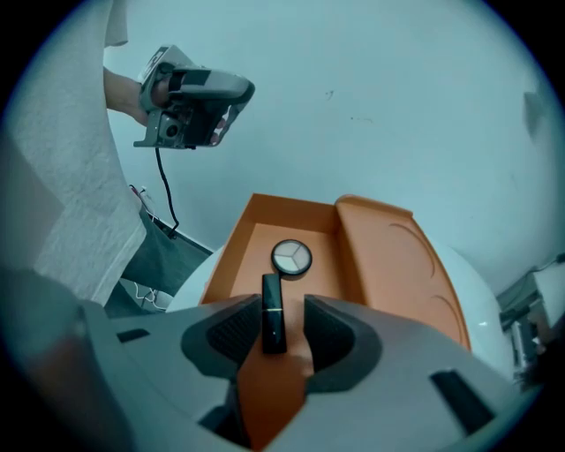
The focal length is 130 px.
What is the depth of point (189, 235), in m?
0.869
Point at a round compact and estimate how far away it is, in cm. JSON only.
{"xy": [291, 256], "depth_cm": 15.7}
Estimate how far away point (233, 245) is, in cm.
13.1
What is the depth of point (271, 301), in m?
0.127
